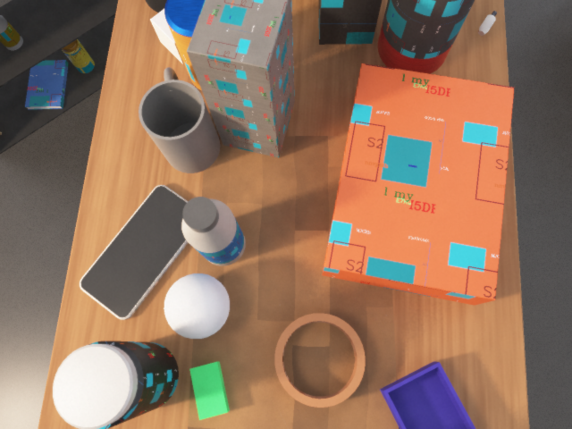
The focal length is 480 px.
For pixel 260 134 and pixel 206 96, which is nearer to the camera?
pixel 206 96

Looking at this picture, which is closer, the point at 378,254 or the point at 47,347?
the point at 378,254

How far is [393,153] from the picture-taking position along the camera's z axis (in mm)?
508

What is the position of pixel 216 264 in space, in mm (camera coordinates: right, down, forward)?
(-78, 57, 541)

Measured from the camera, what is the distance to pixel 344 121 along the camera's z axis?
58.6 cm

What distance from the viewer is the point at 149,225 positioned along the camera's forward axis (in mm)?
550

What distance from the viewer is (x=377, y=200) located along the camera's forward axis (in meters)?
0.495

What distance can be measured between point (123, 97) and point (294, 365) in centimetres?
38.5

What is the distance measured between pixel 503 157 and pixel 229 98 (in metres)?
0.289

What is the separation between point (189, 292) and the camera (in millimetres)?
471

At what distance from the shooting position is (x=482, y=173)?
499 millimetres

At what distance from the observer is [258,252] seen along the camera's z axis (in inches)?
21.50

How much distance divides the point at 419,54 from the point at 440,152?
12.7cm

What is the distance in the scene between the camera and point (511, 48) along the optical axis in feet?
5.265

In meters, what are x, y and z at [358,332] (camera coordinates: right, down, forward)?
(0.078, 0.127, 0.519)

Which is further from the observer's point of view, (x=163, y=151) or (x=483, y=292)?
(x=163, y=151)

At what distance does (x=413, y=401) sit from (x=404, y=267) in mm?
142
